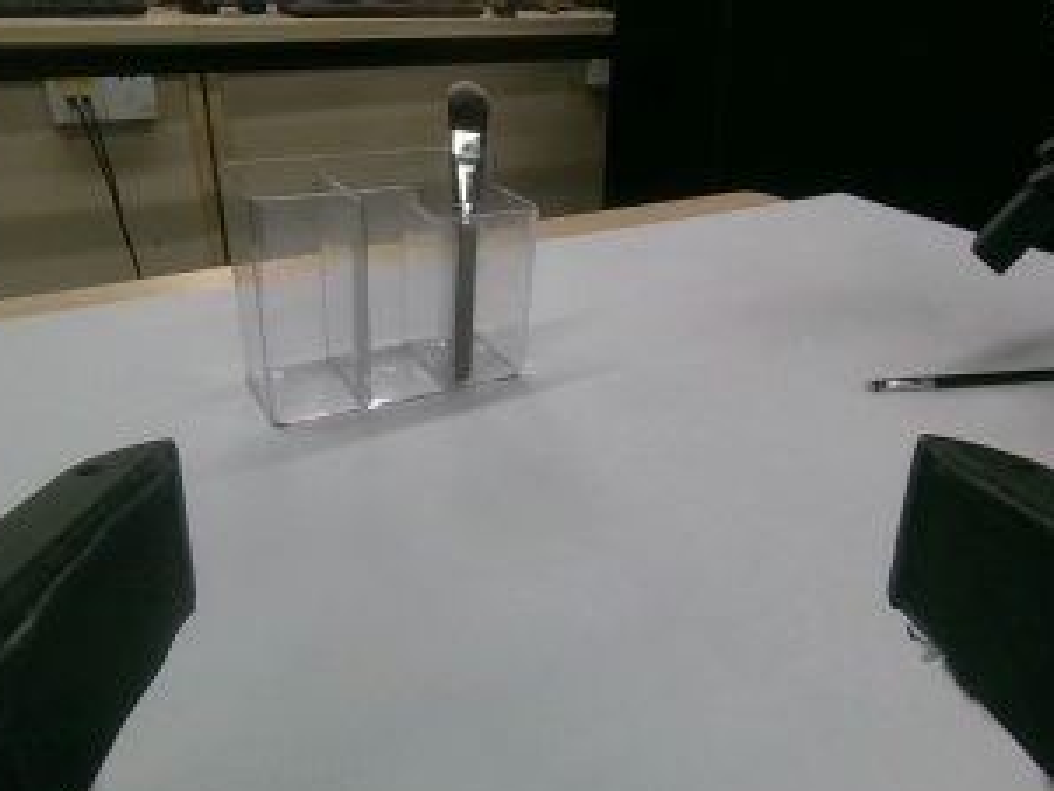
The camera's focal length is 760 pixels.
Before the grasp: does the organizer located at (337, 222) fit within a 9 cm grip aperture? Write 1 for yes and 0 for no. 0
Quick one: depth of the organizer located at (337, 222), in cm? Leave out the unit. 29.6
